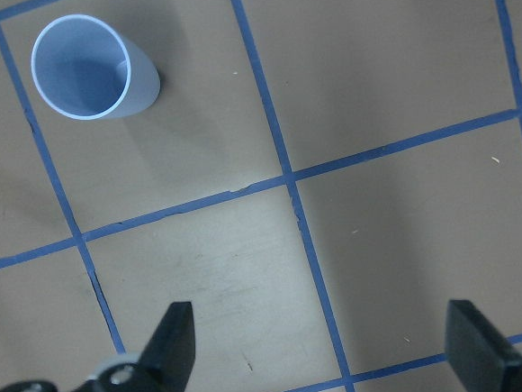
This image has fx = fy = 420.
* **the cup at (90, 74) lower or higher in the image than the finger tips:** higher
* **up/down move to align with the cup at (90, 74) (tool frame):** up by 11.3 centimetres
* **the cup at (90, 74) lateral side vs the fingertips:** left
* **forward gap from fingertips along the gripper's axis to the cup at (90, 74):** 26.0 centimetres
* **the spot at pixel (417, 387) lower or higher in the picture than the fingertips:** lower
